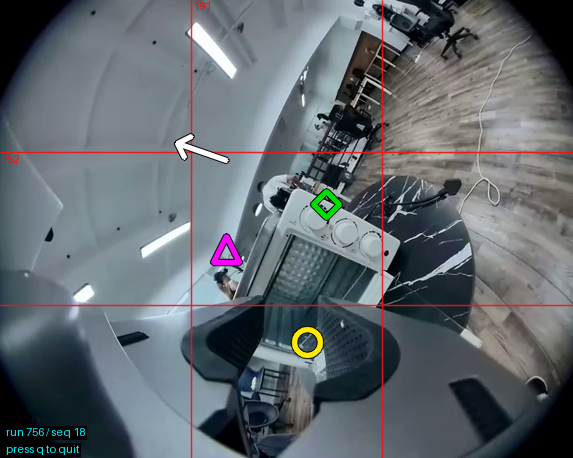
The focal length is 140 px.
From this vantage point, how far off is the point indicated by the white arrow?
The z-distance from the camera to the point indicated by the white arrow is 7.2 feet.
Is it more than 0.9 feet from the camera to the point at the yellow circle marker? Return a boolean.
True
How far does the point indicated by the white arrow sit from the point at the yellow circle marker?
The direct distance between the point at the yellow circle marker and the point indicated by the white arrow works out to 11.8 feet.
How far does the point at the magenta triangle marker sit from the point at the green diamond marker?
The direct distance between the point at the green diamond marker and the point at the magenta triangle marker works out to 14.0 feet.
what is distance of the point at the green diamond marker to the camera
Relative to the camera, the point at the green diamond marker sits at a depth of 0.8 feet.
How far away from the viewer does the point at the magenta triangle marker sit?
The point at the magenta triangle marker is at a depth of 13.2 feet.
